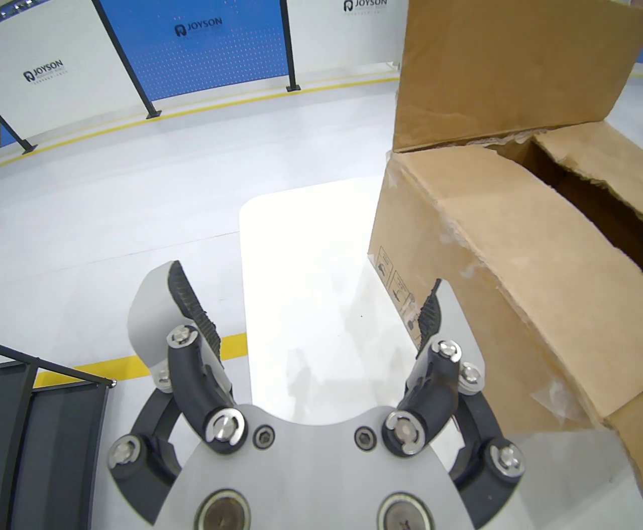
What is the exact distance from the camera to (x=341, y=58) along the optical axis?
2.37 metres

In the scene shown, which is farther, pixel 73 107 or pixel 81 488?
pixel 73 107

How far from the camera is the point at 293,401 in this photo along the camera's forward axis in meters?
0.25

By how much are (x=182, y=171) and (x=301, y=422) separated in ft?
6.50

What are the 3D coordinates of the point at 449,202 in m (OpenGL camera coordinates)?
(0.108, 0.052, -0.185)

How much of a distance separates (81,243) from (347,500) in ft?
6.49

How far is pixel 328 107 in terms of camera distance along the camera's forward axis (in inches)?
84.98

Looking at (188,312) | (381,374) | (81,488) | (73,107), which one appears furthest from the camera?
(73,107)

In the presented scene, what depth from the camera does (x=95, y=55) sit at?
1897 mm

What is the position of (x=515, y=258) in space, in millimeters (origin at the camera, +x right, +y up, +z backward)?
(139, 7, -158)

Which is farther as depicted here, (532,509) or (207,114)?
(207,114)

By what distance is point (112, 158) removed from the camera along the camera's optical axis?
1.94 meters

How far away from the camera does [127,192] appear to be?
1.65 metres

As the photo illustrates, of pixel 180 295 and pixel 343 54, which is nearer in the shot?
pixel 180 295

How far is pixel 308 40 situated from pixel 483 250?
2999 millimetres

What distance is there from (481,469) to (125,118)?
3439 millimetres

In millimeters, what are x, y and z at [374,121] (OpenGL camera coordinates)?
(531, 1237, -1975)

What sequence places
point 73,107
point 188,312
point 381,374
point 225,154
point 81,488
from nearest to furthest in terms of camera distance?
point 188,312 → point 381,374 → point 81,488 → point 225,154 → point 73,107

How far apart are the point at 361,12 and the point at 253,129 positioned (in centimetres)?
153.4

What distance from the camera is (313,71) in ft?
7.98

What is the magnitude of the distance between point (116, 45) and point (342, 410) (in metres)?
3.20

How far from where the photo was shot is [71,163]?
1965mm

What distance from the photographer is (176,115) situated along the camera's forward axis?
7.552 feet
